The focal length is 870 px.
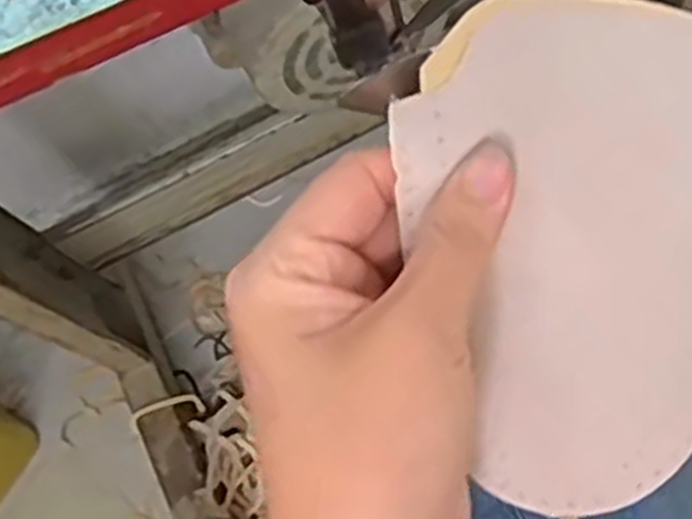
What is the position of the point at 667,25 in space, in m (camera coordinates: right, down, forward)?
(0.086, -0.062, 0.219)

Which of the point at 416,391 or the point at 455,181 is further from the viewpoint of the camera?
the point at 455,181

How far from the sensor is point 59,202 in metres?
1.180

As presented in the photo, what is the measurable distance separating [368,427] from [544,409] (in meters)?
0.066

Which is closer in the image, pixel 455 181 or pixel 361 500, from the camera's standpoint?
pixel 361 500

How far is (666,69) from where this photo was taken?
222mm

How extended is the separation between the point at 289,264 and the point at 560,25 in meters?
0.093

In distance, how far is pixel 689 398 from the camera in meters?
0.232

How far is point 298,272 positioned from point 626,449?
103mm

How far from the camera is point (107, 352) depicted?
1041 mm

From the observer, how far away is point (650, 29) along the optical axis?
0.219 metres

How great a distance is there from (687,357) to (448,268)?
0.251 ft

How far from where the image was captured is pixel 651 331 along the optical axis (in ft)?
0.769

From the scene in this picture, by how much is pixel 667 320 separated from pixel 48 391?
1071 mm

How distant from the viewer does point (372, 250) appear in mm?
237

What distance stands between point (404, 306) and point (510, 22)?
7.8cm

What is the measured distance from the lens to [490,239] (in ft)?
0.712

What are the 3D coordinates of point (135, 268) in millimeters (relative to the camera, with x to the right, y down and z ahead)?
(-269, 8, 1230)

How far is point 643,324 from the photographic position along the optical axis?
235 millimetres

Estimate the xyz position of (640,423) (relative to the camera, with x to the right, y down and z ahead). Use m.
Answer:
(0.082, 0.046, 0.236)
